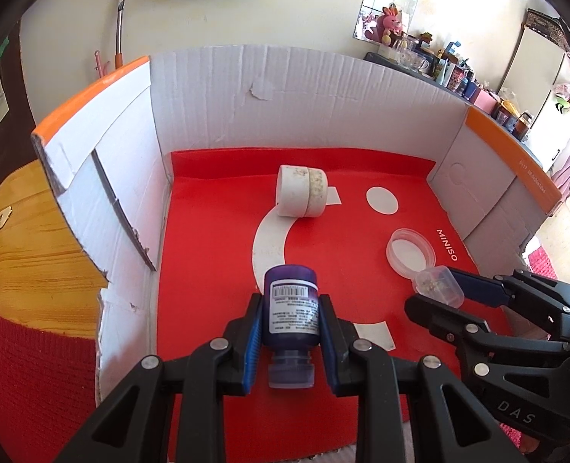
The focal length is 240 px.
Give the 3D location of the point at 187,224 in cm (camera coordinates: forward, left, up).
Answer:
(15.5, 6.9, 0.6)

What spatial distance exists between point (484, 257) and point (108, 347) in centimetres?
27.6

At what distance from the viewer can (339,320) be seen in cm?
9.4

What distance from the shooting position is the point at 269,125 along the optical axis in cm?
16.4

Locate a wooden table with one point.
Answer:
(30, 245)

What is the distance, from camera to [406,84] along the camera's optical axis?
146 millimetres

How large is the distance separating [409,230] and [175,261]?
174 mm

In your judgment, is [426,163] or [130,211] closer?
[130,211]

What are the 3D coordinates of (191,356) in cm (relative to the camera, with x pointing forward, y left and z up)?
(6.8, 3.3, -4.3)

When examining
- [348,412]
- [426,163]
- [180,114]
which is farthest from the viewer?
[426,163]

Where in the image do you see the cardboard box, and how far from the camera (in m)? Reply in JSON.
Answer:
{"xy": [290, 99], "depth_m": 0.151}

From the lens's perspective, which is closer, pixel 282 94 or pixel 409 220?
pixel 282 94

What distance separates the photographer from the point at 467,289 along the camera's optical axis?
0.403 feet

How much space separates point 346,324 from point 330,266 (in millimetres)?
61

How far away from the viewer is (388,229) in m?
0.18

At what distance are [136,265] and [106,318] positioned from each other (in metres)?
0.04

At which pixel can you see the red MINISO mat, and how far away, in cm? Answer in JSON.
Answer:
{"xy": [214, 245], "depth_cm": 14.8}

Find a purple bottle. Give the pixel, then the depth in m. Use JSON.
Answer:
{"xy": [290, 313], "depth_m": 0.096}

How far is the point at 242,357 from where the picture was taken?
0.07 meters

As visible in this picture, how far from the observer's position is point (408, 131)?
18.0 centimetres

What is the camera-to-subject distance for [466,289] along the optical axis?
12.3 cm
